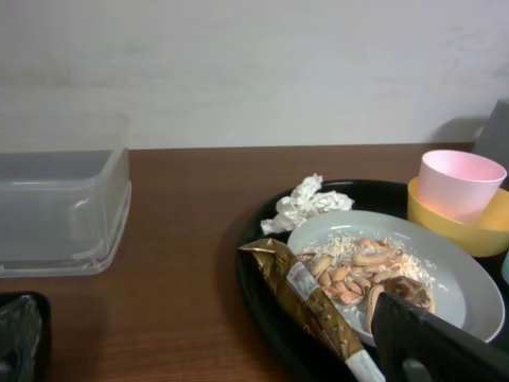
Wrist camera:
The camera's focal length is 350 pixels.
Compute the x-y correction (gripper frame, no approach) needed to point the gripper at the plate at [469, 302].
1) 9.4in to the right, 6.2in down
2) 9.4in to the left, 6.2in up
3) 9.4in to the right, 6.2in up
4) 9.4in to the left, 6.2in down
1)
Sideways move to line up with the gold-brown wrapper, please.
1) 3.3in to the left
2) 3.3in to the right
2)
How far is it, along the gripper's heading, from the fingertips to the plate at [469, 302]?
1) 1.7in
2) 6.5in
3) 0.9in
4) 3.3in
2)
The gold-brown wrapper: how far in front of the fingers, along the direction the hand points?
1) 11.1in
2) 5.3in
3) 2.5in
2)
